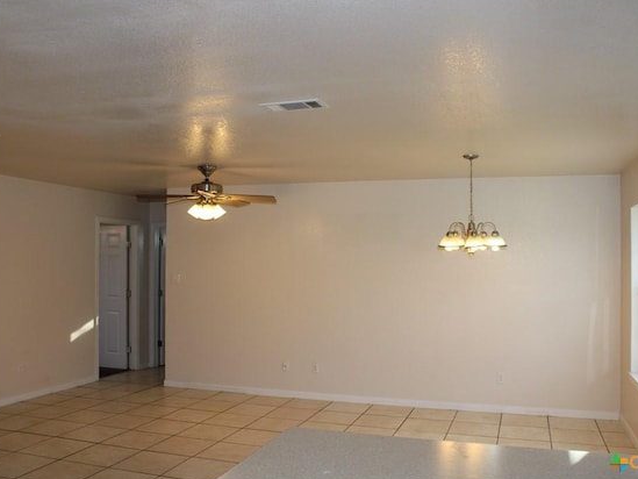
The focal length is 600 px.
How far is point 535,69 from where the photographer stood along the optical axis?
2.76 meters

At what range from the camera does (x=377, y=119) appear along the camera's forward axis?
3764mm

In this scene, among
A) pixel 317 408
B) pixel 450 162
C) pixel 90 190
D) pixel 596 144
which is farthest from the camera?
pixel 90 190

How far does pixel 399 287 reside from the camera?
21.9 ft

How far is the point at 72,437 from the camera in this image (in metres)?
5.46

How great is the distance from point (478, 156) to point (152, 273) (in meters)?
5.56

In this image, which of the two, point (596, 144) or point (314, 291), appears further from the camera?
point (314, 291)

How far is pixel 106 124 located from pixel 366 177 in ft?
10.3

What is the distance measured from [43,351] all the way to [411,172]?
15.3ft

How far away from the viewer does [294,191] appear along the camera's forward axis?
23.4 feet

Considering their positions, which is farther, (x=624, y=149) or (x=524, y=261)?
(x=524, y=261)

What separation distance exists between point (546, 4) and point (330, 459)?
5.68 ft

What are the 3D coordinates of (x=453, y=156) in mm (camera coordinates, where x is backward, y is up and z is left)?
(-5094, 706, -1146)

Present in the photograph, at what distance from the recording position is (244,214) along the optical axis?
7348 mm

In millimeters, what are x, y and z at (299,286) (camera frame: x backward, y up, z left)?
(-7064, -551, 230)

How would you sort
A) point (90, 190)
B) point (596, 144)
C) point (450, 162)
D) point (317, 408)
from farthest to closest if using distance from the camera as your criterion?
point (90, 190), point (317, 408), point (450, 162), point (596, 144)

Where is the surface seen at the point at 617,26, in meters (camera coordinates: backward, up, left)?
(-2.24, 0.80, -1.12)

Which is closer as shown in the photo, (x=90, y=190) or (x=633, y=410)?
(x=633, y=410)

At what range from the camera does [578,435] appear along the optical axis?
5.44m

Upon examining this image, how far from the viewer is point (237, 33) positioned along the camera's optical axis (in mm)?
2370

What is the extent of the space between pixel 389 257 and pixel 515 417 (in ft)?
6.94

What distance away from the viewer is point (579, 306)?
20.0 feet

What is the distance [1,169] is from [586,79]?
5479 millimetres
